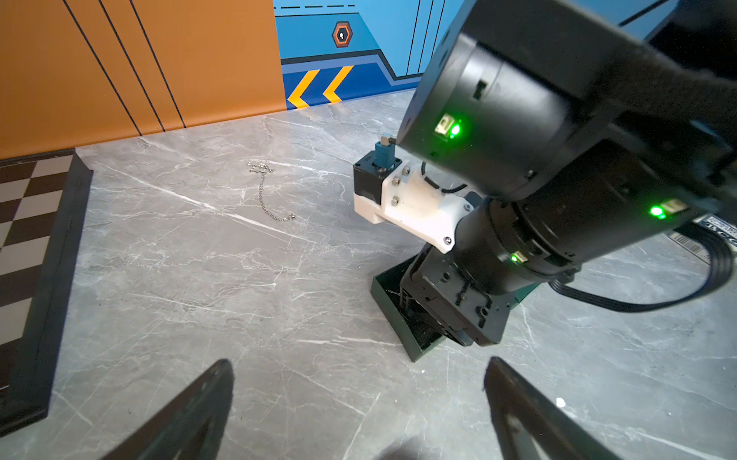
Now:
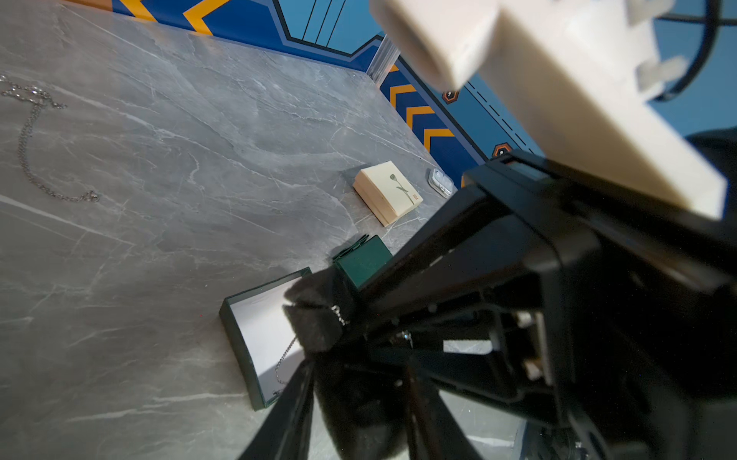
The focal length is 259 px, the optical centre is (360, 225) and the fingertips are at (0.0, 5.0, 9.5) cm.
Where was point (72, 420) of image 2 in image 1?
[299, 341]
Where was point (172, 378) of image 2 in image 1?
[347, 325]
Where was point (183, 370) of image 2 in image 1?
[353, 321]
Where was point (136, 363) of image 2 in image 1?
[326, 313]
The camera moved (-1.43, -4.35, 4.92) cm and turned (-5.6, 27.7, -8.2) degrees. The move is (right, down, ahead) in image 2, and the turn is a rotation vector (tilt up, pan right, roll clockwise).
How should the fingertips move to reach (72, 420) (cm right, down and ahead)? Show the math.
Same point in image 1: (299, 341)
Lens distortion: small
With the camera's turn undone = (299, 341) rotated by (5.6, -27.7, 8.2) degrees = (122, 318)
Disparity in y = 318 - 420 = -102 px
Pixels from centre = 318 - 225 = 93 px
Depth = (focal length * move down - pixels from centre * move ahead) / disparity = (259 * (-4.35) - 93 * 4.92) / (-102) = (-1126.65 - 457.56) / (-102) = -1584.21 / (-102) = 15.5 cm
Right of the camera ≈ -17.3 cm
Down from the camera ≈ 11.0 cm
From the fingertips = (right, down, depth) - fingertips = (-17.3, 11.0, 15.5) - (0.0, 5.0, 9.5) = (-17.3, 6.0, 6.0) cm
Between the fingers? no
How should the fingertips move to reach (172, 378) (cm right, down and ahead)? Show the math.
Same point in image 1: (347, 325)
Lens distortion: small
With the camera's turn undone = (347, 325) rotated by (5.6, -27.7, 8.2) degrees = (195, 298)
Disparity in y = 298 - 378 = -80 px
Pixels from centre = 298 - 225 = 73 px
Depth = (focal length * move down - pixels from centre * move ahead) / disparity = (259 * (-4.35) - 73 * 4.92) / (-80) = (-1126.65 - 359.16) / (-80) = -1485.81 / (-80) = 18.6 cm
Right of the camera ≈ -13.5 cm
Down from the camera ≈ 10.3 cm
From the fingertips = (right, down, depth) - fingertips = (-13.5, 10.3, 18.6) - (0.0, 5.0, 9.5) = (-13.5, 5.3, 9.1) cm
Between the fingers? no
